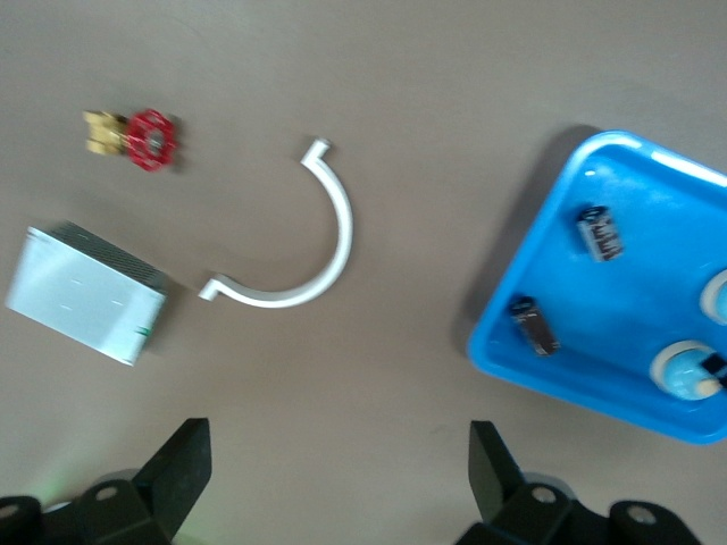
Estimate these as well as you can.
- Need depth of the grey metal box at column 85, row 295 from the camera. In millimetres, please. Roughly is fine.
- About 431 mm.
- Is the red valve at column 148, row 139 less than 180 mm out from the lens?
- No.
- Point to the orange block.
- Not visible.
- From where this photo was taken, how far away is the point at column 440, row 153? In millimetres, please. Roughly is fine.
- About 412 mm.
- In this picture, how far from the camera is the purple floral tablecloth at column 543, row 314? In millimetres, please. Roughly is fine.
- Not in the image.
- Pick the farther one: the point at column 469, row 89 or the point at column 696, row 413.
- The point at column 696, row 413.
